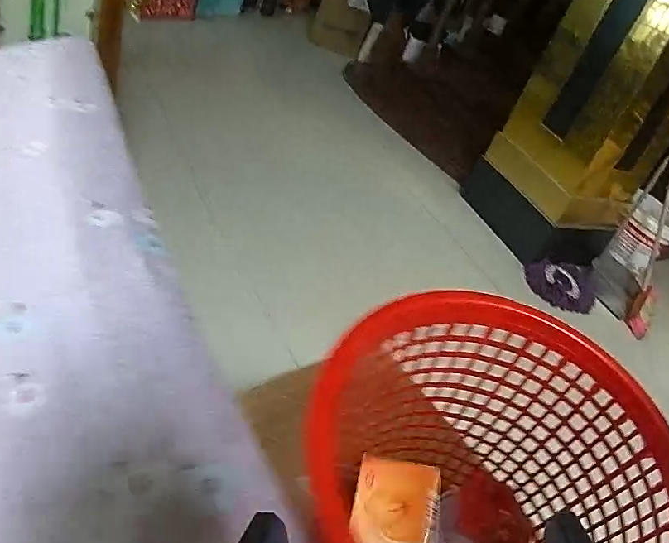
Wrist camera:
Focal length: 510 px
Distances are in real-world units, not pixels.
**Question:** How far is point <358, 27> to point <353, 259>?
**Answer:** The 3D distance between point <358, 27> and point <353, 259> comes to 2.17 metres.

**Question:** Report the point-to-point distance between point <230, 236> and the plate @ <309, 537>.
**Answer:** I can't see the plate here.

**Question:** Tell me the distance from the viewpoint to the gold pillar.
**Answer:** Relative to the camera, the gold pillar sits at a depth of 1.38 metres.

